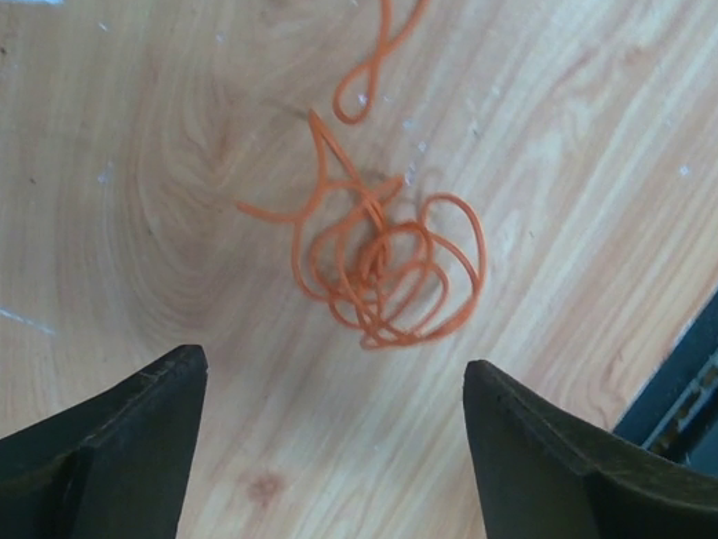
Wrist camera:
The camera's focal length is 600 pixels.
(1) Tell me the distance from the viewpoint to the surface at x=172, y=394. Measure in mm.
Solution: Roughly 120 millimetres from the viewpoint.
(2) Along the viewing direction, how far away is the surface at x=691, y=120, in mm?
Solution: I'd say 182 millimetres.
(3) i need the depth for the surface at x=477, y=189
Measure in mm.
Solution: I'd estimate 182 millimetres.
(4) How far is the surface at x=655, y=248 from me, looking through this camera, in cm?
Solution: Around 19.9 centimetres.
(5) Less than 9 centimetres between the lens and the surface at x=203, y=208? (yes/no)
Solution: no
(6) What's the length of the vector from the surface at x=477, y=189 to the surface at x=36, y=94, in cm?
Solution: ~12.5 centimetres
